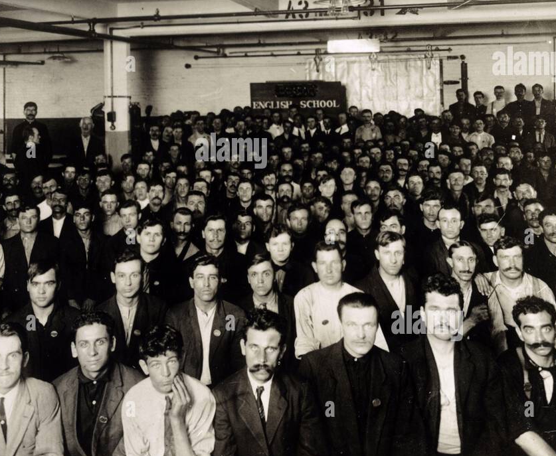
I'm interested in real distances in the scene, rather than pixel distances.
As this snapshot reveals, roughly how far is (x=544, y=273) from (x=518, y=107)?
532cm

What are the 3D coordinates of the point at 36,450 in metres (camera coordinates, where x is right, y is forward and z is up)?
(-1.19, 3.06, -1.09)

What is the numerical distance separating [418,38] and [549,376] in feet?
27.8

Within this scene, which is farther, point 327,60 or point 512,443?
point 327,60

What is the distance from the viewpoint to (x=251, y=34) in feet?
32.2

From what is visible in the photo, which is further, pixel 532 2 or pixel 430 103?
pixel 430 103

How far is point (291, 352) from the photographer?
3615 mm

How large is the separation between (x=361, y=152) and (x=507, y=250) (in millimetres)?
3347

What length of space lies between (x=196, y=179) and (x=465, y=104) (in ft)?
18.5

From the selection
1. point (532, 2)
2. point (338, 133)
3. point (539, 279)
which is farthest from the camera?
point (338, 133)

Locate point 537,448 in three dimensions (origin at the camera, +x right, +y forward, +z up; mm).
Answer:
(1192, 3059, -1014)

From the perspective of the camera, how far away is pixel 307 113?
1108cm

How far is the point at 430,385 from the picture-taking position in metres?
3.12

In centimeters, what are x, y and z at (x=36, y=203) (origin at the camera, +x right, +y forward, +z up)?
(-213, 532, 21)

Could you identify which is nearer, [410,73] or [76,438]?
[76,438]

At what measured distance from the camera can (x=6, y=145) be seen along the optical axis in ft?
38.7

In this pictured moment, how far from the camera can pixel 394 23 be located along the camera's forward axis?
315 inches

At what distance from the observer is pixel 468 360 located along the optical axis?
3119 millimetres

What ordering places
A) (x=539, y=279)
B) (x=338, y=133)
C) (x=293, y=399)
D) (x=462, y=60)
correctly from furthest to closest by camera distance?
(x=462, y=60)
(x=338, y=133)
(x=539, y=279)
(x=293, y=399)

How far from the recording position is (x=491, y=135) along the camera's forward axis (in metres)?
8.12

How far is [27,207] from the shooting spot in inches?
177

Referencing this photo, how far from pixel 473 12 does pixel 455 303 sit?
5.58 metres

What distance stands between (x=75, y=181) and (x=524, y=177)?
4362 millimetres
